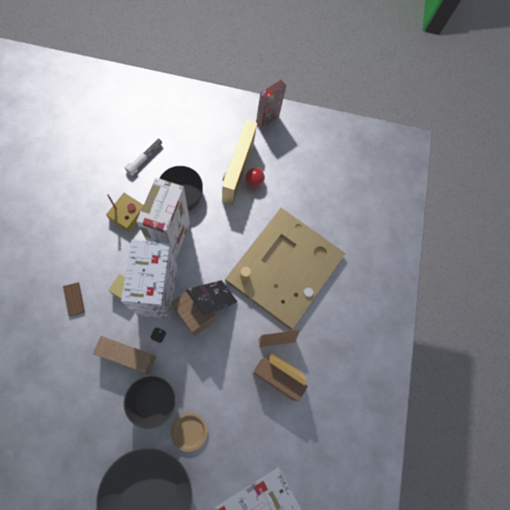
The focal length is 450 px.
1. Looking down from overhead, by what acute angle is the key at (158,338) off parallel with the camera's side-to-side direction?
67 degrees.
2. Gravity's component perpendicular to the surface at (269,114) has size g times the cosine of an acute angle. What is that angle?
90 degrees.
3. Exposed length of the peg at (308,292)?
0.8cm.
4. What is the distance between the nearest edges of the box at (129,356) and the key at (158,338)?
0.7cm.
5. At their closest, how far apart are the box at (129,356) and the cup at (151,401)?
0.6cm.
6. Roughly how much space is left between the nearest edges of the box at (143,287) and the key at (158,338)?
2.0cm.
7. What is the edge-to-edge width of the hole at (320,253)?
2.9cm.
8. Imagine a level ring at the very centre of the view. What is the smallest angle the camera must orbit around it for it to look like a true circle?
17 degrees.
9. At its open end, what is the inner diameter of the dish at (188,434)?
5.8cm.
